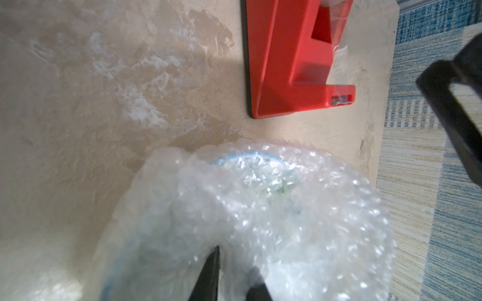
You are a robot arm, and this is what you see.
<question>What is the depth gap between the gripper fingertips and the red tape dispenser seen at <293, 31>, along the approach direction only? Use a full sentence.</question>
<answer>The remaining forward travel before the fingers are even with the red tape dispenser seen at <293, 31> is 6.4 cm.</answer>
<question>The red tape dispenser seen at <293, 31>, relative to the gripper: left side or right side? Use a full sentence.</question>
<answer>The side of the gripper that the red tape dispenser seen at <293, 31> is on is the right.</answer>
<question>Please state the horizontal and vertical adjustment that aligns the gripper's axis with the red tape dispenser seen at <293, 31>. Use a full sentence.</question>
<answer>In the end effector's frame, pointing the fingers straight at the red tape dispenser seen at <293, 31> calls for a shift of 3.8 cm right and 10.1 cm up.</answer>
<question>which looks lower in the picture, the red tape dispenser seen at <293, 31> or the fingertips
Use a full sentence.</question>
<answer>The fingertips are lower in the picture.</answer>
